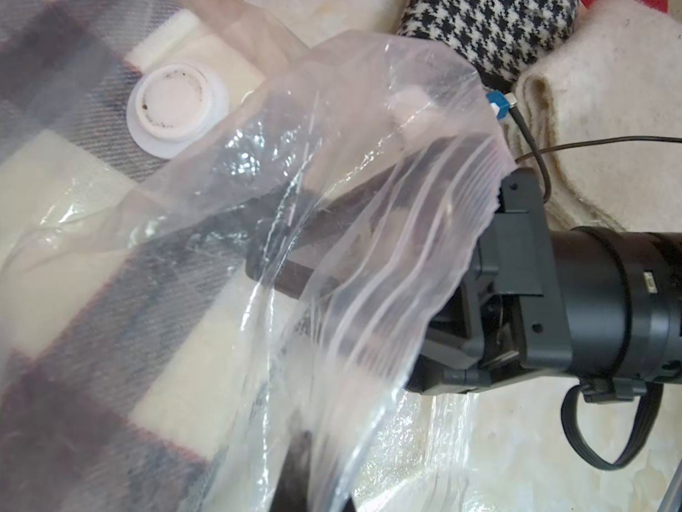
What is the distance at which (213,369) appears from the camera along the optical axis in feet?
0.56

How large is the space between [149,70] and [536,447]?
35.5cm

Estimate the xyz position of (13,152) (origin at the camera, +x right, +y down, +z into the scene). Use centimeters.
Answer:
(-14.8, -4.4, 15.6)

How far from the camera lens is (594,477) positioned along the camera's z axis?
31.3 centimetres

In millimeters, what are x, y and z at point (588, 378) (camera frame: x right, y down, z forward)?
(92, 42, 149)

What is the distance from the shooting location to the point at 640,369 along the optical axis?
14.1cm

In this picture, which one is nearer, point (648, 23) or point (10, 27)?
point (10, 27)

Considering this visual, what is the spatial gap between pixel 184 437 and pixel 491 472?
8.81 inches

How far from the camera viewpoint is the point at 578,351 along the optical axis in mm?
140

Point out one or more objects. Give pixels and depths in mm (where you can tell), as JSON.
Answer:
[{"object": "bag", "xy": [364, 154]}, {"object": "round white valve cap", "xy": [176, 108], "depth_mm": 180}]

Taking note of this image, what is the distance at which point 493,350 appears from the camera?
13.7cm

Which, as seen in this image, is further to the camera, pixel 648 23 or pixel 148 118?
pixel 648 23

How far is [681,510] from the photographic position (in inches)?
13.31

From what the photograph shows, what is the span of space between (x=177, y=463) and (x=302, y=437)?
0.10 metres

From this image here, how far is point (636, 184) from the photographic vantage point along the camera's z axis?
33.8 centimetres

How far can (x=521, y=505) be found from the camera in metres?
0.28

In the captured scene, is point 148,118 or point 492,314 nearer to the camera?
point 492,314

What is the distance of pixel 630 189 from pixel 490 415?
0.22 meters
